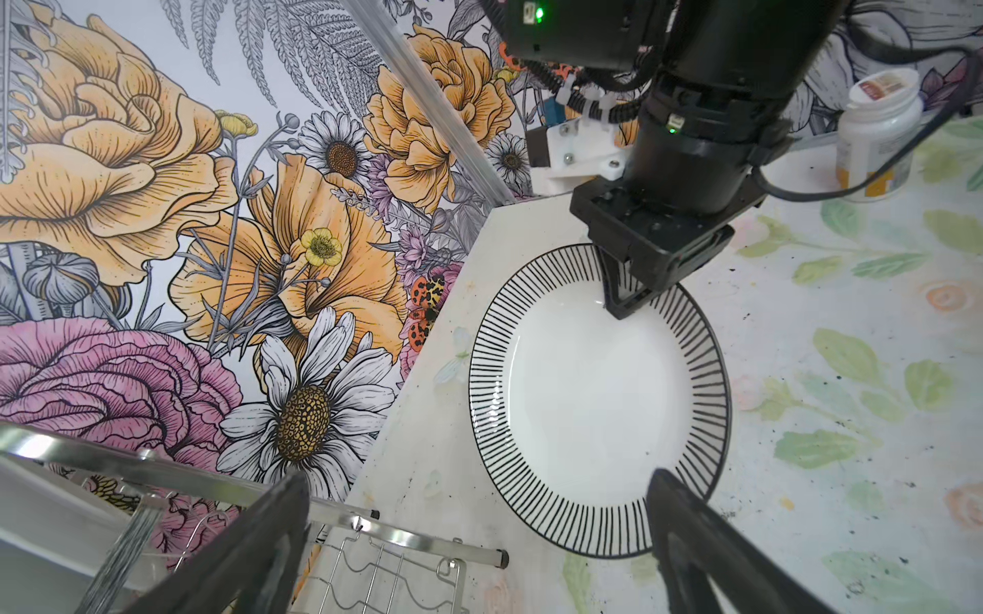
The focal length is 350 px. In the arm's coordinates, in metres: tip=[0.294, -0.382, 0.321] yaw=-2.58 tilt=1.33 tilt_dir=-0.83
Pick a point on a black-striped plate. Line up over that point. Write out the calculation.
Black-striped plate: at (585, 393)
Going straight down, the gripper lands at: (707, 613)
Offset right in the picture ≈ -0.013 m
Offset up in the picture ≈ 0.118 m
Picture right, in the arm's axes = (cos(yaw), sin(yaw)) = (cos(-2.58), sin(-2.58)) = (-0.846, -0.533)
Picture up, in the arm's axes = (-sin(yaw), cos(yaw)) = (0.533, -0.846)
Move = offset right × picture right + offset up × picture up = -0.013 × (-0.846, -0.533) + 0.118 × (0.533, -0.846) = (0.074, -0.093) m
Goal = tip + move = (0.294, -0.382) + (0.074, -0.093) = (0.368, -0.475) m
Distance to move = √(0.074² + (-0.093)²) = 0.119 m
Lined up before moving (within 0.02 m)? 0.119 ≥ 0.02, so no
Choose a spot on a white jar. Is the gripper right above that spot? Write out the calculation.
White jar: at (877, 133)
Going straight down, the gripper lands at: (707, 613)
Offset right in the picture ≈ 0.280 m
Offset up in the picture ≈ 0.274 m
Picture right, in the arm's axes = (cos(yaw), sin(yaw)) = (cos(-2.58), sin(-2.58)) = (-0.846, -0.533)
Picture up, in the arm's axes = (-sin(yaw), cos(yaw)) = (0.533, -0.846)
Move = offset right × picture right + offset up × picture up = 0.280 × (-0.846, -0.533) + 0.274 × (0.533, -0.846) = (-0.091, -0.381) m
Goal = tip + move = (0.294, -0.382) + (-0.091, -0.381) = (0.203, -0.763) m
Distance to move = √((-0.091)² + (-0.381)²) = 0.392 m
Lined up (within 0.02 m)? 0.392 ≥ 0.02, so no
